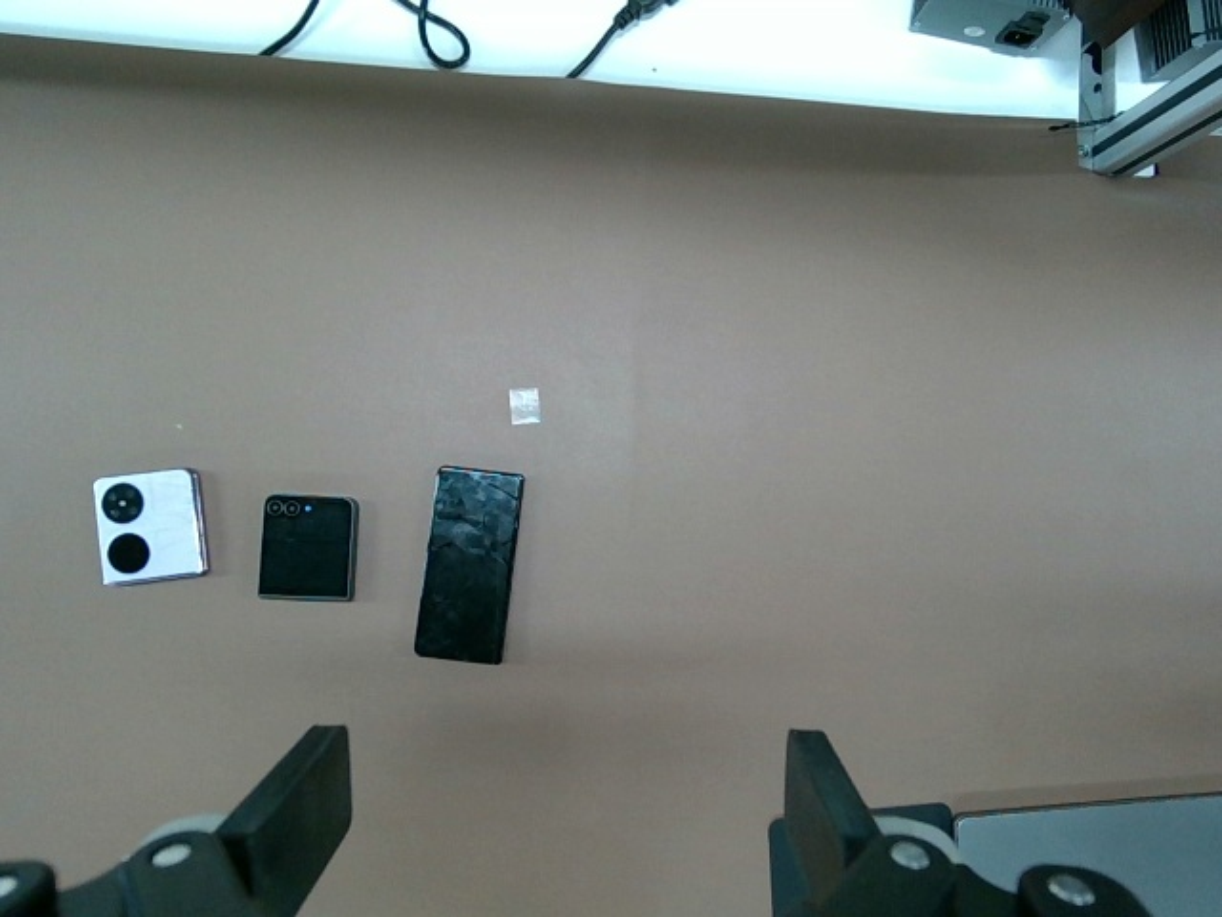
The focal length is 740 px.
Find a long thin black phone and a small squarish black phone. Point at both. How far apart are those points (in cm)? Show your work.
Long thin black phone: at (478, 505), depth ≈ 61.1 cm
Small squarish black phone: at (308, 562), depth ≈ 59.3 cm
Gap in the image plane ≈ 14.1 cm
Depth gap = 61.1 − 59.3 = 1.8 cm
Total distance = √(gap in the image plane² + depth gap²) = √(14.1² + 1.8²) = 14.2 cm
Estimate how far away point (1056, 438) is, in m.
0.66
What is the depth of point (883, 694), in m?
0.64
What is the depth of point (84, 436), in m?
0.59
